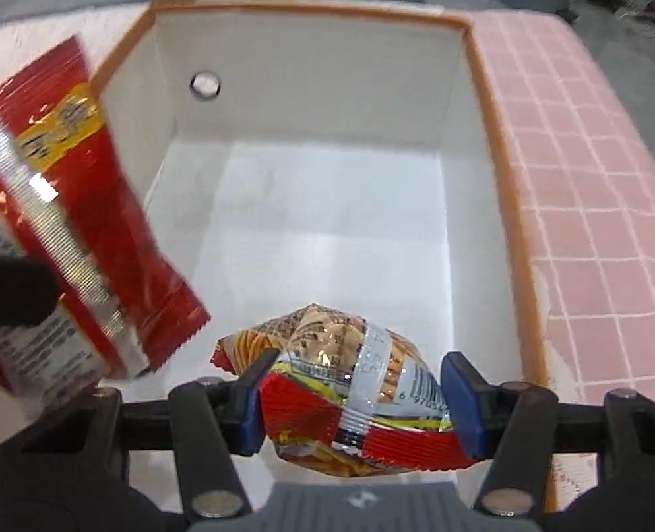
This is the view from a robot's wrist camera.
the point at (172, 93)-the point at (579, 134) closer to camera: point at (172, 93)
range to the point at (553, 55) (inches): 18.8
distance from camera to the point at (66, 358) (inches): 5.6
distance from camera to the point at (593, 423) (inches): 3.1
